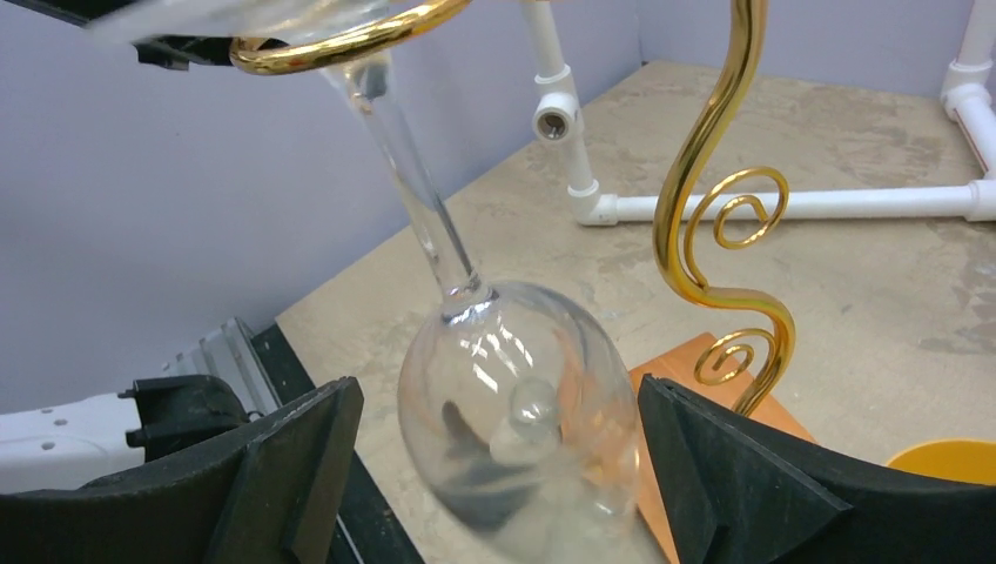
Is the fingertip distance to the yellow bowl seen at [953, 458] shorter than 28 cm? Yes or no? Answer: yes
Is the gripper going to be short of the gold curl seen at [682, 275] even after moving 2.7 cm in the direction it points? Yes or no? Answer: yes
What is the Euclidean distance from the gripper fingertips to the wooden board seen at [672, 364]? Answer: 27.6 cm
The gold curl seen at [682, 275], relative to the gripper: left side or right side? Answer: right
